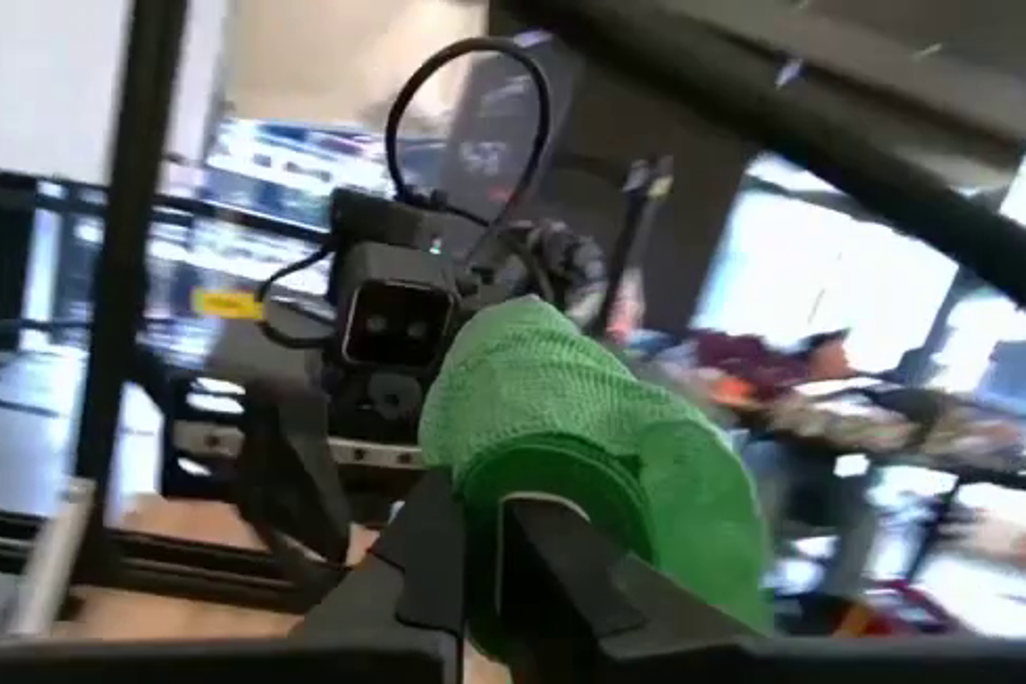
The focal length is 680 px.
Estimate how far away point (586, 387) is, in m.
0.113
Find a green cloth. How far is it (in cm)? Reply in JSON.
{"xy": [542, 416], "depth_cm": 10.4}
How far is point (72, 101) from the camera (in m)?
2.491
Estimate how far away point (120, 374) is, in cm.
57.1
